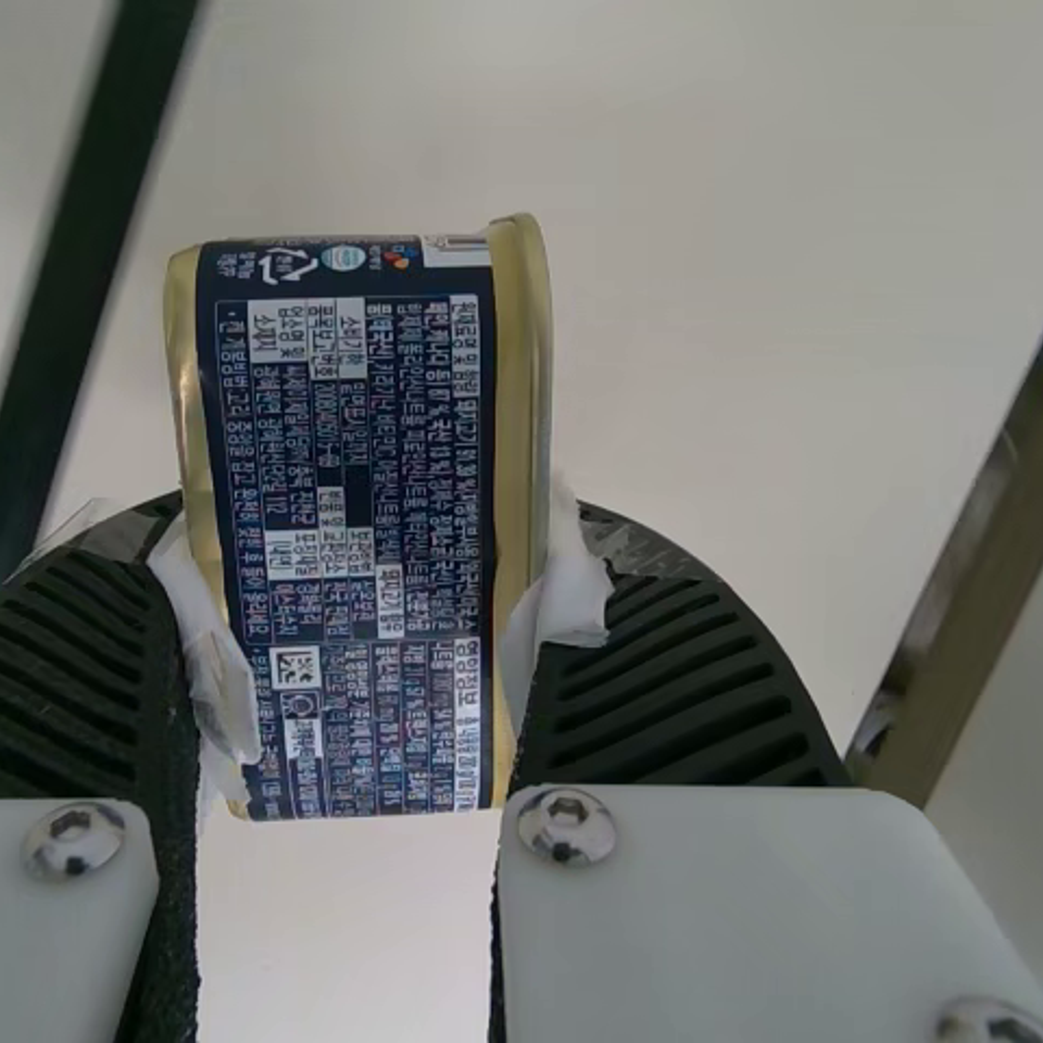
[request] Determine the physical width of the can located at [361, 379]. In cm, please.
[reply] Approx. 4.4 cm.
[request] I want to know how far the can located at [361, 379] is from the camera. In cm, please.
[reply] Approx. 9.9 cm.
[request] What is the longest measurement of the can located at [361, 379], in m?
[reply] Approx. 0.076 m.
